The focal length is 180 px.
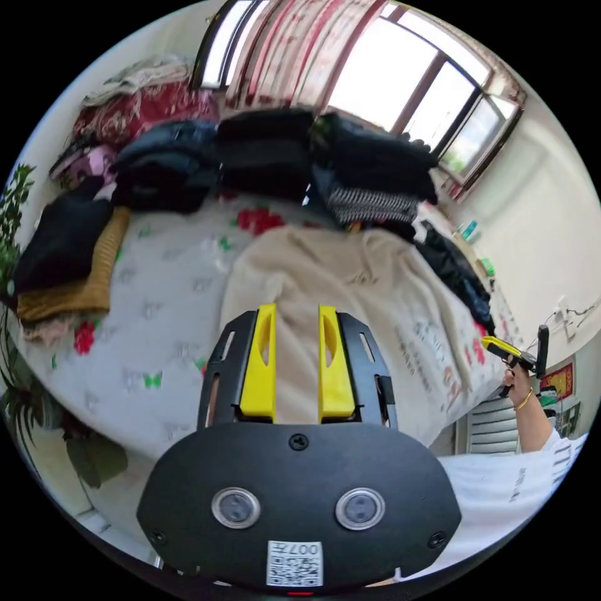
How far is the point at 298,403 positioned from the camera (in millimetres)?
287

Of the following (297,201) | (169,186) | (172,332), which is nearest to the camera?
(172,332)

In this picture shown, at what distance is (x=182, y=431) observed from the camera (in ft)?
0.705

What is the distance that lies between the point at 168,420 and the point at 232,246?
17.07 inches

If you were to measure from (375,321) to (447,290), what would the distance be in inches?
20.04

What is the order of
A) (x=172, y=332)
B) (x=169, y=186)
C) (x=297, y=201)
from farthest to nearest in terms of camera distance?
1. (x=297, y=201)
2. (x=169, y=186)
3. (x=172, y=332)

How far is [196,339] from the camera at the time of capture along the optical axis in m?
0.308

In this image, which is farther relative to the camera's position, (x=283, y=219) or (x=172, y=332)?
(x=283, y=219)

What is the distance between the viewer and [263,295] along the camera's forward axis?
0.365 metres

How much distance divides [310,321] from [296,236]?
254 mm

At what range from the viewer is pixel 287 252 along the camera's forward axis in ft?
1.461

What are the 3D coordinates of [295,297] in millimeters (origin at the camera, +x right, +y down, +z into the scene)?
(-15, -18, 391)

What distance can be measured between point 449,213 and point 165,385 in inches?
117.45

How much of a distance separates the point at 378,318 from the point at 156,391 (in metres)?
0.511

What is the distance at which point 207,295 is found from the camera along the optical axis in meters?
0.359

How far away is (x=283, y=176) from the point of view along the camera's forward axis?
1.778 ft

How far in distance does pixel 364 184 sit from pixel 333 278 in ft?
0.960

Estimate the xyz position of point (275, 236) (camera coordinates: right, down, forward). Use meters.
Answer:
(-0.071, -0.186, 0.451)

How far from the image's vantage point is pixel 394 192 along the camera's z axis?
0.439m

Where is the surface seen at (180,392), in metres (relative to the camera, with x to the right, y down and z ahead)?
(-0.219, 0.158, 0.249)

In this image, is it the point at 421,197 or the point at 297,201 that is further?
the point at 297,201

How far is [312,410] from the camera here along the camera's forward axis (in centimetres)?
28.3

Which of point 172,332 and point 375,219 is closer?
point 172,332
